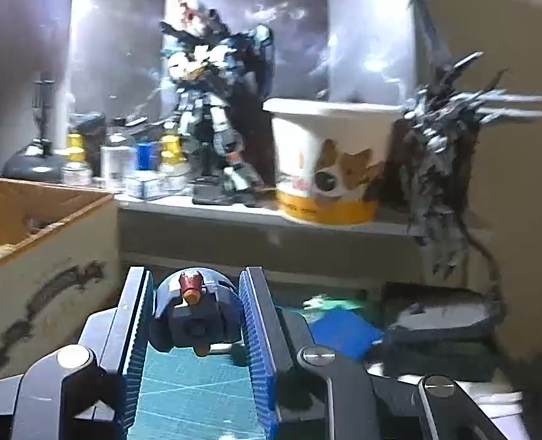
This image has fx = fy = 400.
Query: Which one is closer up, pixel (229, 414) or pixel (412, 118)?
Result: pixel (229, 414)
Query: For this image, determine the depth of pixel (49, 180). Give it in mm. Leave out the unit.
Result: 579
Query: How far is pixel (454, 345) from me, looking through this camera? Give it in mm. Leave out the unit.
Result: 426
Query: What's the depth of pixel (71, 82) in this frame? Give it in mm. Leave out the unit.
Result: 557
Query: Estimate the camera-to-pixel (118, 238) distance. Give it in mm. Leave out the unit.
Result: 545
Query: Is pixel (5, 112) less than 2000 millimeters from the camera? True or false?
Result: True
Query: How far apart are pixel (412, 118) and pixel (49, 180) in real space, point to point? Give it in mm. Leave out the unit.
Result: 549
